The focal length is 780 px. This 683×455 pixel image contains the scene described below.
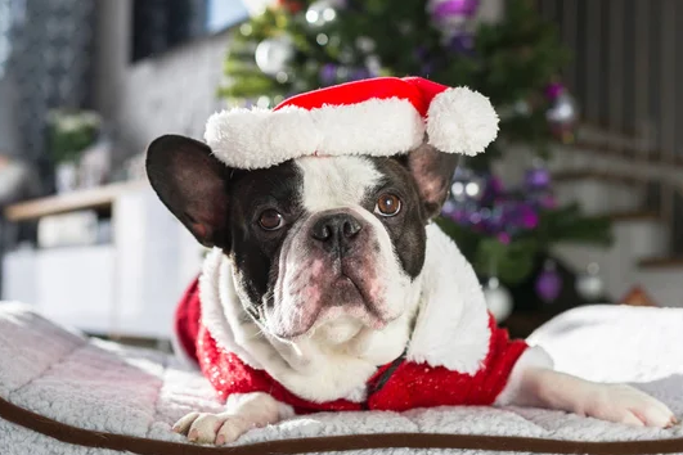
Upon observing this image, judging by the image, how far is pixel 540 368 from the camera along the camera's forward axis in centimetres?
104

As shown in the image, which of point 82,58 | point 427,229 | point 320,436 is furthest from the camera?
point 82,58

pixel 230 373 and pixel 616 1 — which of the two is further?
pixel 616 1

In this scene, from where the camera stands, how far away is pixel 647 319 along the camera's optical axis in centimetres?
127

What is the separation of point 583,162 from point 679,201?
1.93 feet

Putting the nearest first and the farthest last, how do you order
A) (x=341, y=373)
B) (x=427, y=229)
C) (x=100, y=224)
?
(x=341, y=373)
(x=427, y=229)
(x=100, y=224)

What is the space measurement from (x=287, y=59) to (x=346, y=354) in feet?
4.68

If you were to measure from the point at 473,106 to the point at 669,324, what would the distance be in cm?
52

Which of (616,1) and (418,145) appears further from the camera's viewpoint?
(616,1)

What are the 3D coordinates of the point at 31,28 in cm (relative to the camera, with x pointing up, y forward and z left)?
(120, 474, 188)

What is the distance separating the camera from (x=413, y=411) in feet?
3.16

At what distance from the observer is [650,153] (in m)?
4.00

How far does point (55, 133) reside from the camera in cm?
438

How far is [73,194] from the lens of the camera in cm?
378

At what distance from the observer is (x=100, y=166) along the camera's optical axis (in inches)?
154

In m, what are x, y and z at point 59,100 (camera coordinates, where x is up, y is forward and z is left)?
(0.78, 4.84, 1.74)

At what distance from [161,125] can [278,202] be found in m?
3.38

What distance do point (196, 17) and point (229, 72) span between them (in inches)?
56.2

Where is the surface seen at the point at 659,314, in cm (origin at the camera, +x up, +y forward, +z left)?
(-14, 126, -52)

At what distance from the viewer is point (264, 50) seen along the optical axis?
2.31 meters

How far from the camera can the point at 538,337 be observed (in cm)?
157

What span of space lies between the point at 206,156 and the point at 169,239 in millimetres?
2048

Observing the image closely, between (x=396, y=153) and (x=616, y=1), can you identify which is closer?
(x=396, y=153)
